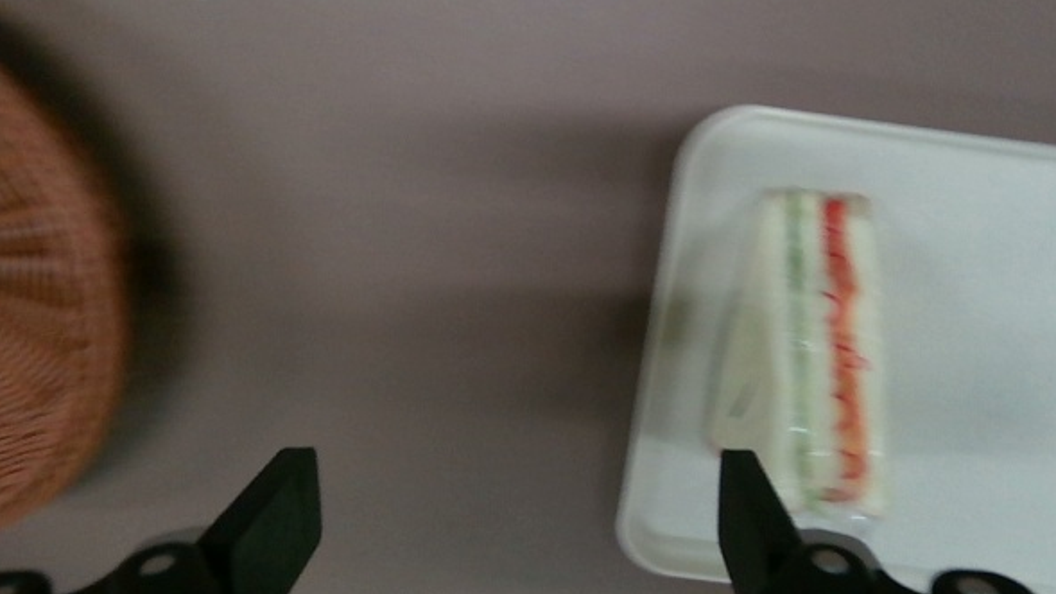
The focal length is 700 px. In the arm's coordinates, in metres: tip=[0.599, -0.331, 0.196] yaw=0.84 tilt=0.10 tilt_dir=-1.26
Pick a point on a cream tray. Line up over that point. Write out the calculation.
Cream tray: at (1019, 338)
Spot straight below the gripper: (570, 243)
Offset right in the image ≈ 0.228 m
Offset up in the image ≈ -0.049 m
Image right, in the arm's axes = (cos(yaw), sin(yaw)) = (cos(0.84), sin(0.84)) = (0.667, 0.745)
Image up, in the arm's axes = (-sin(yaw), cos(yaw)) = (-0.745, 0.667)
Move = offset right × image right + offset up × image up = 0.228 × (0.667, 0.745) + (-0.049) × (-0.745, 0.667) = (0.189, 0.137) m
Target = tip + move = (0.599, -0.331) + (0.189, 0.137) = (0.788, -0.194) m
Distance to move = √(0.189² + 0.137²) = 0.233 m
Lined up before moving (within 0.02 m)? 0.233 ≥ 0.02, so no
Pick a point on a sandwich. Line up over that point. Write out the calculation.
Sandwich: at (818, 356)
Spot straight below the gripper: (570, 243)
Offset right in the image ≈ 0.108 m
Offset up in the image ≈ -0.032 m
Image right, in the arm's axes = (cos(yaw), sin(yaw)) = (cos(0.84), sin(0.84)) = (0.667, 0.745)
Image up, in the arm's axes = (-sin(yaw), cos(yaw)) = (-0.745, 0.667)
Move = offset right × image right + offset up × image up = 0.108 × (0.667, 0.745) + (-0.032) × (-0.745, 0.667) = (0.096, 0.059) m
Target = tip + move = (0.599, -0.331) + (0.096, 0.059) = (0.695, -0.272) m
Distance to move = √(0.096² + 0.059²) = 0.113 m
Lined up before moving (within 0.02 m)? 0.113 ≥ 0.02, so no
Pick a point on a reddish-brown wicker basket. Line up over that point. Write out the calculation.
Reddish-brown wicker basket: at (54, 318)
Spot straight below the gripper: (570, 243)
Offset right in the image ≈ -0.271 m
Offset up in the image ≈ -0.039 m
Image right, in the arm's axes = (cos(yaw), sin(yaw)) = (cos(0.84), sin(0.84)) = (0.667, 0.745)
Image up, in the arm's axes = (-sin(yaw), cos(yaw)) = (-0.745, 0.667)
Move = offset right × image right + offset up × image up = -0.271 × (0.667, 0.745) + (-0.039) × (-0.745, 0.667) = (-0.152, -0.228) m
Target = tip + move = (0.599, -0.331) + (-0.152, -0.228) = (0.447, -0.559) m
Distance to move = √((-0.152)² + (-0.228)²) = 0.274 m
Lined up before moving (within 0.02 m)? 0.274 ≥ 0.02, so no
